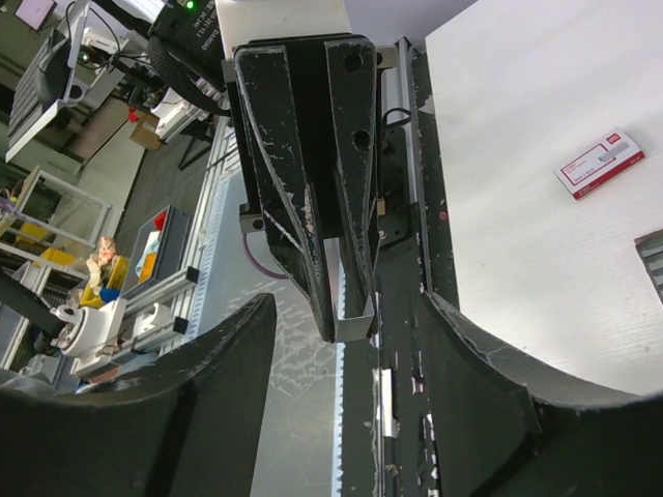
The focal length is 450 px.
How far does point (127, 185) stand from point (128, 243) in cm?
111.3

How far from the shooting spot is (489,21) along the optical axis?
62.5cm

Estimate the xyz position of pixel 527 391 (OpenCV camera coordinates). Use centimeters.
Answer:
(3.0, 2.2, 6.7)

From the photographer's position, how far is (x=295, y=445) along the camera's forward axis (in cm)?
52.8

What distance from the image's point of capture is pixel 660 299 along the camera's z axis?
1.102 ft

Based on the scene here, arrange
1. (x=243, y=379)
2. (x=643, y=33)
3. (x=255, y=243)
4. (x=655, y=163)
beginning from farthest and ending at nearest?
1. (x=255, y=243)
2. (x=643, y=33)
3. (x=655, y=163)
4. (x=243, y=379)

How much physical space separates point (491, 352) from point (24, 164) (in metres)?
6.028

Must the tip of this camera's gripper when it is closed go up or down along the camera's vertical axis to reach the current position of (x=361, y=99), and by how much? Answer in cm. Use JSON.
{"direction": "up", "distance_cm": 8.1}

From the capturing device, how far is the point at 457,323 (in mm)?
109

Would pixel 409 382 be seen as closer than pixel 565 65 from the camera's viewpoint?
Yes

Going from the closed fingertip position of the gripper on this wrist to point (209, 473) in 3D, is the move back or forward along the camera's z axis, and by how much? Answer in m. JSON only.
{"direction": "back", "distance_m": 0.070}

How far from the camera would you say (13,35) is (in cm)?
480.0

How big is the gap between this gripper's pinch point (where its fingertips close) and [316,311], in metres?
0.038

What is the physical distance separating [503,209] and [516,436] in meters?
0.448

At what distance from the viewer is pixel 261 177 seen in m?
0.216

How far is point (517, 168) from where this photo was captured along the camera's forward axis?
0.484 metres

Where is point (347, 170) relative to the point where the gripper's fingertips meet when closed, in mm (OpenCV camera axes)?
(2, -50, 39)

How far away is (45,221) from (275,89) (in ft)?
17.439

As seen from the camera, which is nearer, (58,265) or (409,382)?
(409,382)

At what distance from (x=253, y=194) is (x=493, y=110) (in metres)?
0.421

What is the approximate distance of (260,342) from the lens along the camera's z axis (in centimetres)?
12.1

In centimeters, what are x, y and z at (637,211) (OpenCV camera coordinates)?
(26.7, -3.2, 37.6)

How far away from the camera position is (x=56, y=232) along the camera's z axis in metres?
4.238

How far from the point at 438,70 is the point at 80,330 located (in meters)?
0.863

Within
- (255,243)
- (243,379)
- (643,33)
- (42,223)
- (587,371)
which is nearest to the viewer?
(243,379)

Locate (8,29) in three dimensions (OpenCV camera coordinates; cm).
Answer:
(-333.7, -227.1, 475.3)

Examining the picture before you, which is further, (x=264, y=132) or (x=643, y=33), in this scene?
(x=643, y=33)
